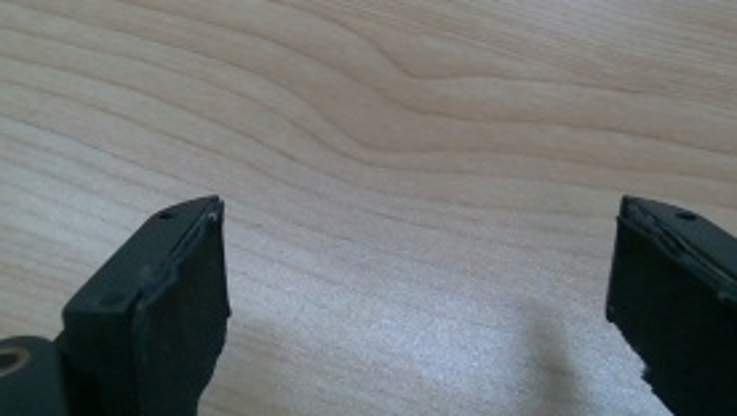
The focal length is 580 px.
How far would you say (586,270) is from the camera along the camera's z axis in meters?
0.126

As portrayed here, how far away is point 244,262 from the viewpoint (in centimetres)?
12.7

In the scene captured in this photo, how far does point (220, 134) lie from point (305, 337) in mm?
56

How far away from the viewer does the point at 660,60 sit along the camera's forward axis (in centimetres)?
15.4

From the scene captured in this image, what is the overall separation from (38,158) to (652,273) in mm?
136

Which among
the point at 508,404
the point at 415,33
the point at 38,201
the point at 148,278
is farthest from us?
the point at 415,33

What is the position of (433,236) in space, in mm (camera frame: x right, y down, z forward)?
(15, 6, 130)

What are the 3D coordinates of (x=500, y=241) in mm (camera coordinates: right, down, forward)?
(29, 7, 129)

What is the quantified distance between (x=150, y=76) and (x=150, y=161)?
0.027m

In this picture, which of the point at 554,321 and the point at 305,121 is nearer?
the point at 554,321

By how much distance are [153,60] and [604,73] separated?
12.0 cm

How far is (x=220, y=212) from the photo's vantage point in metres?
0.093

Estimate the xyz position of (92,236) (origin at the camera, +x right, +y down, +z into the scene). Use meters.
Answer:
(-0.062, 0.006, 0.130)

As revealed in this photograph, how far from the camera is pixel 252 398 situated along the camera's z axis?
114 millimetres

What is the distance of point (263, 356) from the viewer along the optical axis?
0.386 feet

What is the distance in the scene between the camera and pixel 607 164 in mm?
139

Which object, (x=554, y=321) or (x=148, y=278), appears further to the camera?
(x=554, y=321)

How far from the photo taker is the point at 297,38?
157 mm

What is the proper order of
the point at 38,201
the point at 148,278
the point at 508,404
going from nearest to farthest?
the point at 148,278, the point at 508,404, the point at 38,201

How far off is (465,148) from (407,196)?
0.065 ft

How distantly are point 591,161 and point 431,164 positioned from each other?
0.039 metres

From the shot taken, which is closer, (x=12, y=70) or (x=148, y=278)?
(x=148, y=278)

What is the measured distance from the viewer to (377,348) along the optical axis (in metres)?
0.119
